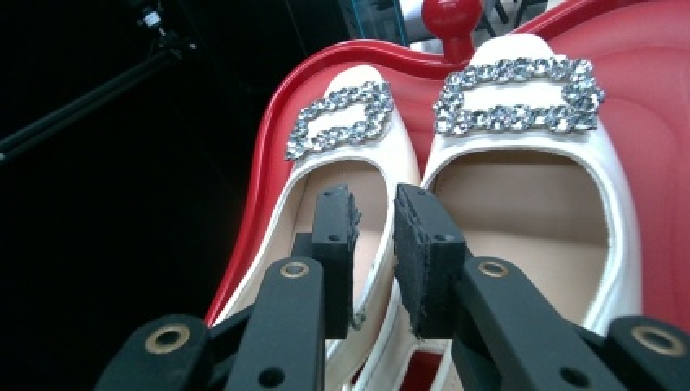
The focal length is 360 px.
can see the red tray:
true
